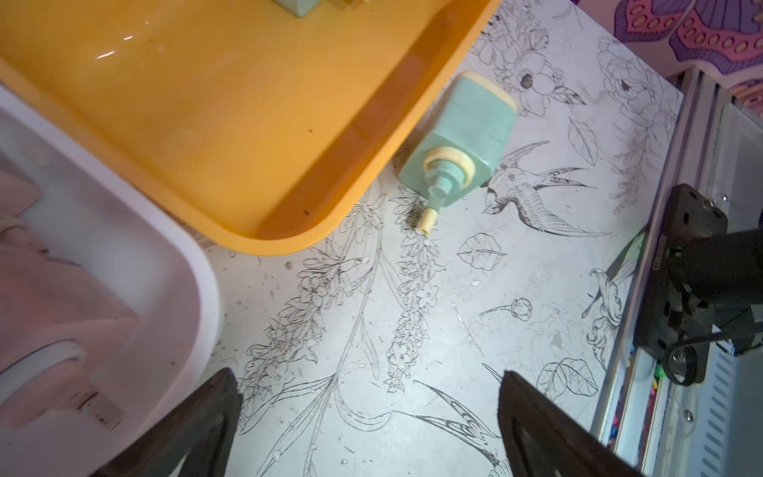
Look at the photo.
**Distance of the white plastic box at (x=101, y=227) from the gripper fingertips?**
About 21.4 cm

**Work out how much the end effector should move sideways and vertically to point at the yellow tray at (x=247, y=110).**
Left: 10.2 cm, then up: 7.3 cm

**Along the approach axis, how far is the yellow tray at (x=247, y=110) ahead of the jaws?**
About 18.3 cm

